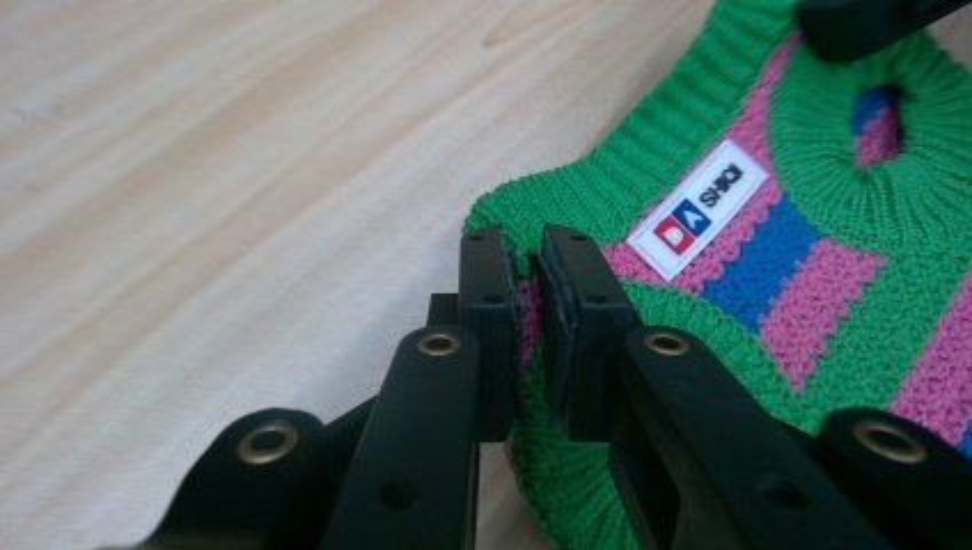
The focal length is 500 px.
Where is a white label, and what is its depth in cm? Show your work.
Location: (707, 200)
Edges: (677, 189), (720, 230)
Size in the image = √((720 - 677)² + (230 - 189)²) = 59 px
True size ≈ 1.4 cm
Depth = focal length × true size / size in the image = 500 × 1.4 / 59 = 11.9 cm
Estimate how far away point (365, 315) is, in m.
0.124
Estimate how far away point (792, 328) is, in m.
0.105
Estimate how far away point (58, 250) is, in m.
0.131
